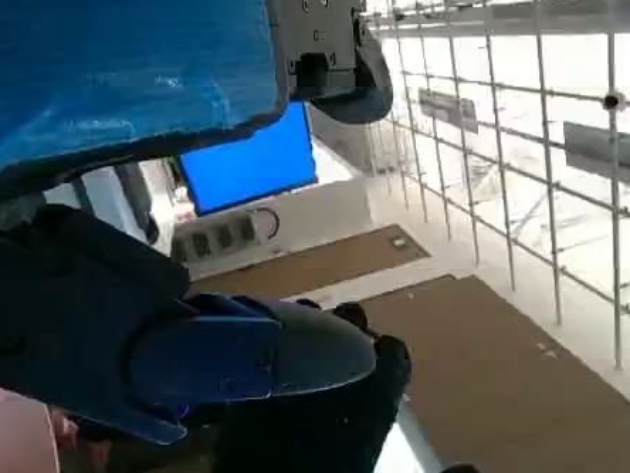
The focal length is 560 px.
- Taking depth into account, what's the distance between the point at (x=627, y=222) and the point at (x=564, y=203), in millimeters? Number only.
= 462
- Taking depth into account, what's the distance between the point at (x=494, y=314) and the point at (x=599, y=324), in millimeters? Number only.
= 554
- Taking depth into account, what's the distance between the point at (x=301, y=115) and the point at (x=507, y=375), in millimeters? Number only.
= 1968
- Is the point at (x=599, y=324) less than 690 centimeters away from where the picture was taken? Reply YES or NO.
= YES
